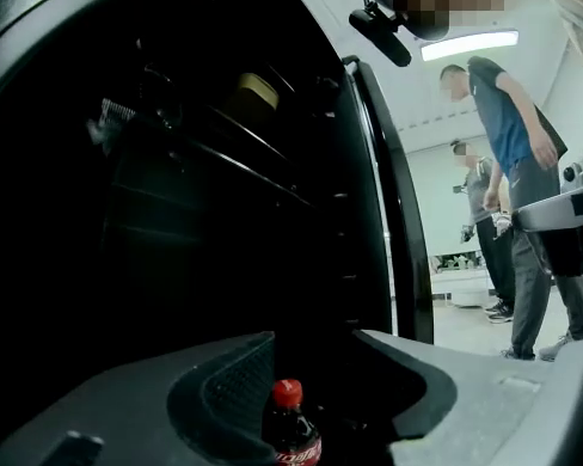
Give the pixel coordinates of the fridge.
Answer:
(164, 209)

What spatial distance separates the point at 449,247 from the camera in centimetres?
221.8

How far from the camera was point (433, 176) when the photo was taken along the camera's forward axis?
8.194ft

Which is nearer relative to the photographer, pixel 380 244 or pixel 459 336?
pixel 380 244

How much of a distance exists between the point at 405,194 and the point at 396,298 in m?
0.164

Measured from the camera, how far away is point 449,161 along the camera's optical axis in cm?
230.6

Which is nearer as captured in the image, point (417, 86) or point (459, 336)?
point (459, 336)

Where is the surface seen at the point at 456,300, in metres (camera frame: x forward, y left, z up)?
(1.465, -1.847, -0.767)

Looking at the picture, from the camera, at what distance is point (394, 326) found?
8.98 inches

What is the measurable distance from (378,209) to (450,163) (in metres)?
3.475

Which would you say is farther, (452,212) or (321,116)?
(452,212)

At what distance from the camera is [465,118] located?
6.457 feet

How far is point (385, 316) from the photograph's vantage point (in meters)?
0.225

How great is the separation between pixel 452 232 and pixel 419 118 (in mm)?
2003

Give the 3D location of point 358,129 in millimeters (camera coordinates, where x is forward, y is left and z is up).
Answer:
(294, -119, 193)

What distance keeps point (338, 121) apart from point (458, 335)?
4.987ft

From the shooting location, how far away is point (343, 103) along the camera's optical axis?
322mm

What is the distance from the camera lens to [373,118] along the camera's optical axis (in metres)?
0.297
